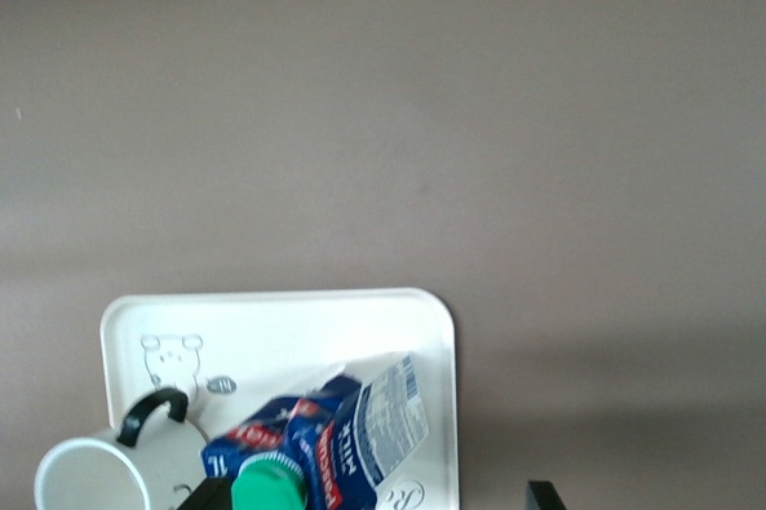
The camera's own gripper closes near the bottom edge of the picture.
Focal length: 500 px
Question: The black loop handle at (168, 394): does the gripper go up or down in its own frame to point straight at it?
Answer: Shift down.

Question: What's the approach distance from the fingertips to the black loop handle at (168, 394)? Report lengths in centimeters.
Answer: Around 22.5 centimeters forward.

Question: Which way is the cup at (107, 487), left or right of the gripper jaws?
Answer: Pretty sure it's left.

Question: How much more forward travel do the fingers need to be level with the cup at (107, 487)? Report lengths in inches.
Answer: 9.4 inches along the approach axis.

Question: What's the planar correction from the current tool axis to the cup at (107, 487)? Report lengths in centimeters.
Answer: Move the gripper 24.4 centimeters left and 11.5 centimeters down.

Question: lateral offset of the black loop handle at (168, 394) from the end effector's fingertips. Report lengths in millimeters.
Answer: Around 181 millimeters left.

